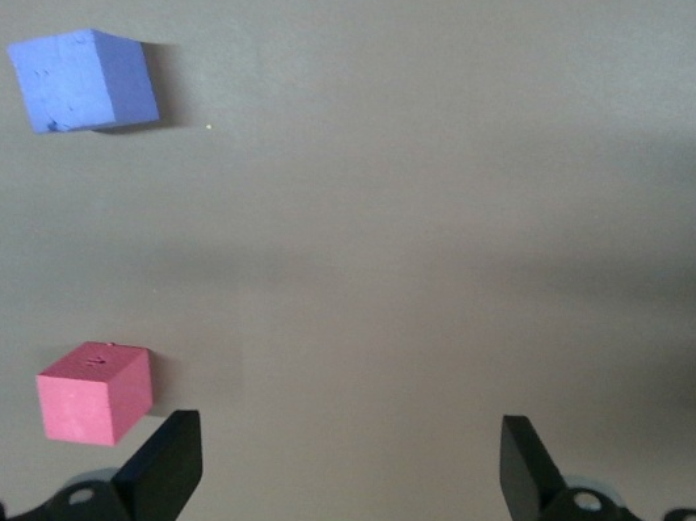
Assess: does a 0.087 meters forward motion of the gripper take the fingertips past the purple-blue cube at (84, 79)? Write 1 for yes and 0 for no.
0

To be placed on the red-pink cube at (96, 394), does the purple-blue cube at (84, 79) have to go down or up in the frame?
Down

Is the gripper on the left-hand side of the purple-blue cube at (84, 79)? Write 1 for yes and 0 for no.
0

